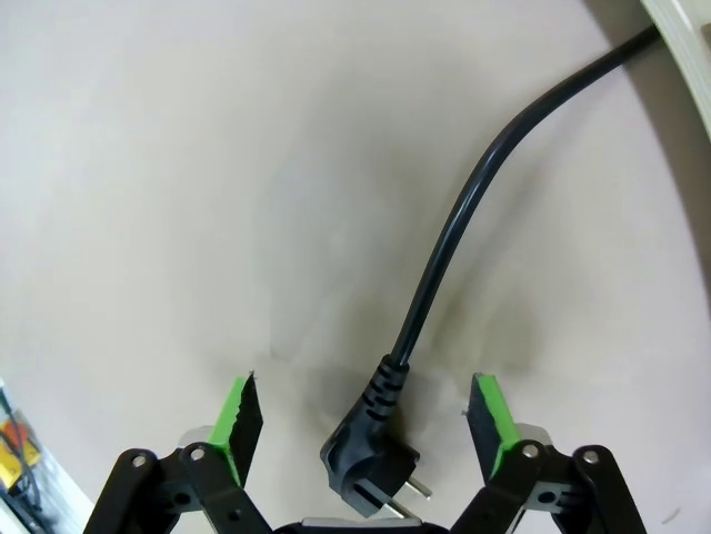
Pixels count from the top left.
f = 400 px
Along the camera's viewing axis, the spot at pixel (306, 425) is 7 in out.
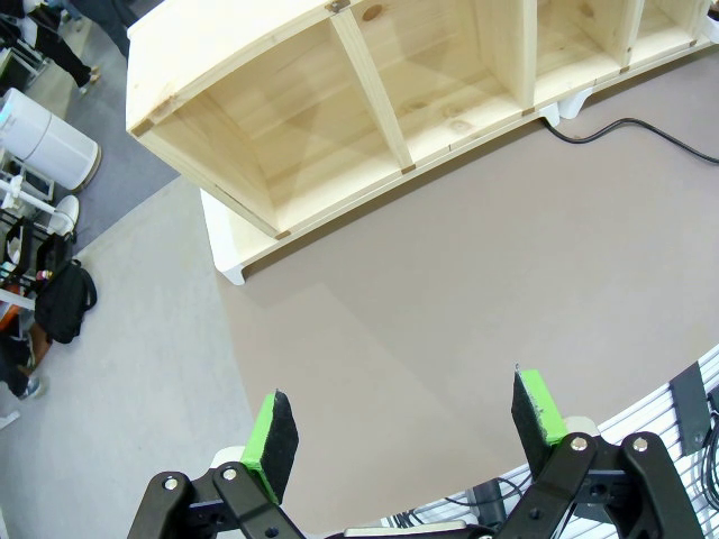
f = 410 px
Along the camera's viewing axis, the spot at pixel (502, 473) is 17 in out.
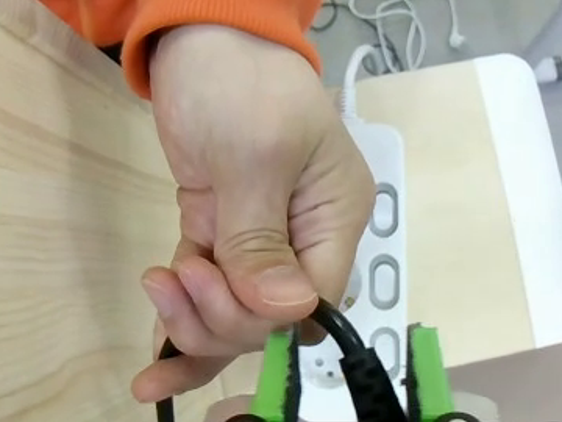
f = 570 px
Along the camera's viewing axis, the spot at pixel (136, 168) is 12 in out.
